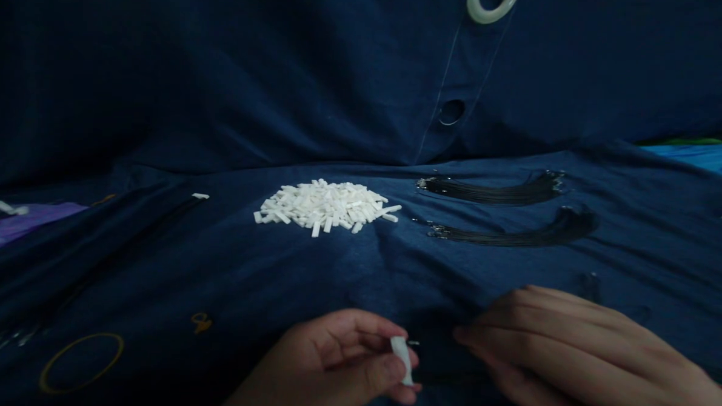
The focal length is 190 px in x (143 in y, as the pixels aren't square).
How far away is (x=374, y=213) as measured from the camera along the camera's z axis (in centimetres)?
30.1

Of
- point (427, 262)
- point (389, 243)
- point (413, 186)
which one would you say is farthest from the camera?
point (413, 186)

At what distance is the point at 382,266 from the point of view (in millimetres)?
230

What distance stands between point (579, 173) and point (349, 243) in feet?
1.71

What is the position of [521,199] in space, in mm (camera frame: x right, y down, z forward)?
(293, -10, 363)

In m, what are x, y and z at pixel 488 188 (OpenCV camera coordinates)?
(0.252, -0.039, 0.392)

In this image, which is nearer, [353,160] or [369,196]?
[369,196]

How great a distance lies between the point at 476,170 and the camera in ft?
1.43

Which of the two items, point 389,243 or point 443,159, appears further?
point 443,159

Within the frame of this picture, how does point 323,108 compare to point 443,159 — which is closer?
point 323,108

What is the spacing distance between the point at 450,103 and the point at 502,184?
232 mm

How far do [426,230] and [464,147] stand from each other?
0.29m

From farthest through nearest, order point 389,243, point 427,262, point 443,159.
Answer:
point 443,159 → point 389,243 → point 427,262

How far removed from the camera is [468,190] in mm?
382

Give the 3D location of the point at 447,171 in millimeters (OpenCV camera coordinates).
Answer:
(186, -91, 422)

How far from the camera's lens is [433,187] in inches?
15.15

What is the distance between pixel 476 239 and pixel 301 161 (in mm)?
372

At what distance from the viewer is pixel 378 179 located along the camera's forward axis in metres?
0.40

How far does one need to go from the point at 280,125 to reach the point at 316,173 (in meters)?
0.13

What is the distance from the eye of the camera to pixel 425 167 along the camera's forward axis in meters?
0.42

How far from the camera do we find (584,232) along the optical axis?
0.29 metres

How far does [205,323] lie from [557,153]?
756mm

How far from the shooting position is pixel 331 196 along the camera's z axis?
0.32m
